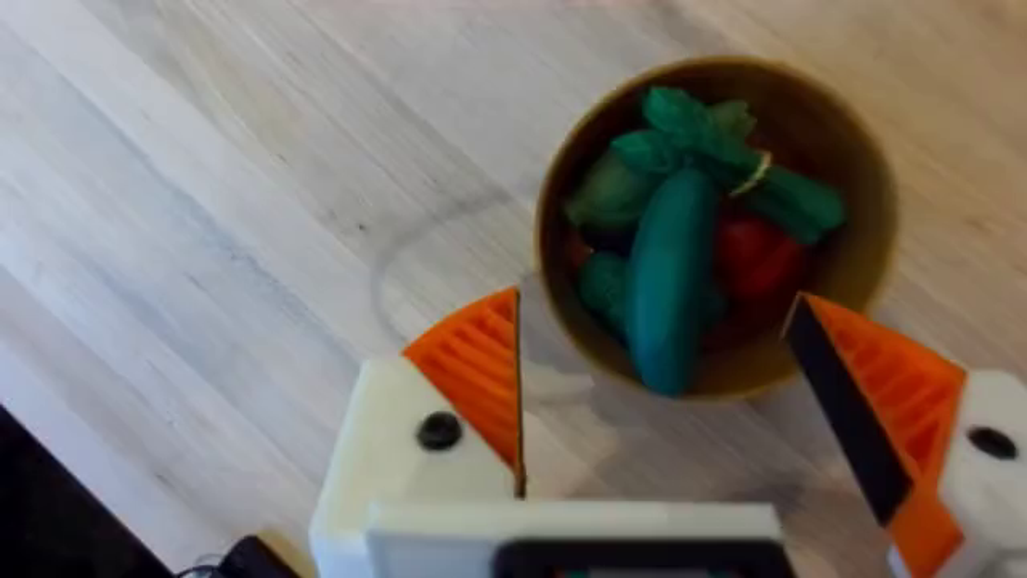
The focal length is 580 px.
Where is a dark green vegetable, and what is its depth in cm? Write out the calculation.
Location: (671, 288)
Endpoints: (660, 392), (679, 170)
Span in pixels = sqrt((679 - 660)^2 + (392 - 170)^2) = 223 px
True span: about 8.7 cm
Depth = focal length * true span / span in pixels = 580 * 8.7 / 223 = 22.6 cm
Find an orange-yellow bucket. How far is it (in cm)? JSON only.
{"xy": [868, 191], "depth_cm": 23.5}
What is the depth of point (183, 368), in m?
0.40
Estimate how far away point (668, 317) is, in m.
0.22
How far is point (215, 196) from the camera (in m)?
0.38
